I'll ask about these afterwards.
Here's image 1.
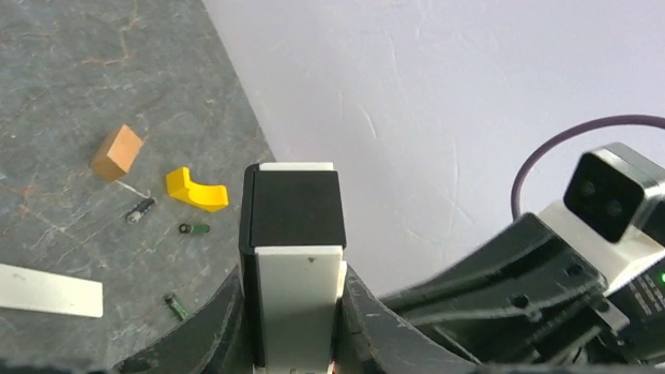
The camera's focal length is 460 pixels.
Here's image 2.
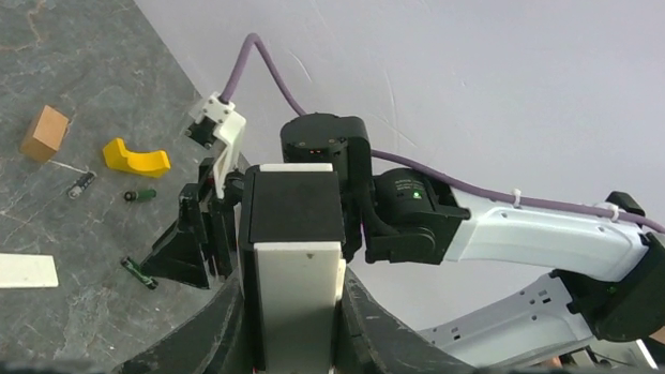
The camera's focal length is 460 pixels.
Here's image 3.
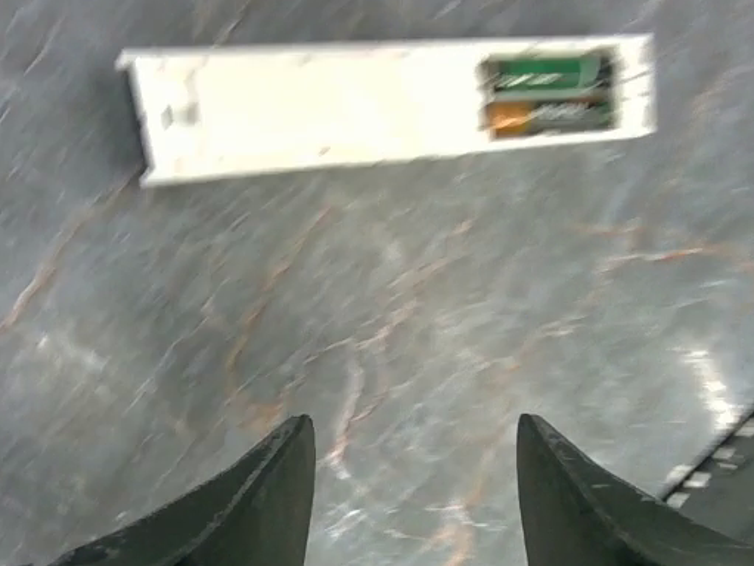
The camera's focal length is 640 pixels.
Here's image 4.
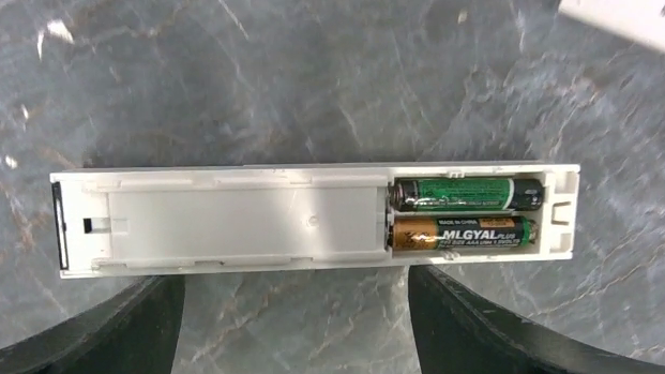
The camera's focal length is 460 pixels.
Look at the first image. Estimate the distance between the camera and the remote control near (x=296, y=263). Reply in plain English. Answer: Approximately 10.0 centimetres.
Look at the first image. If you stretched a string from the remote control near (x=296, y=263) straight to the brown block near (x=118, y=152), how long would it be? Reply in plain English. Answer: It comes to 35.7 centimetres.
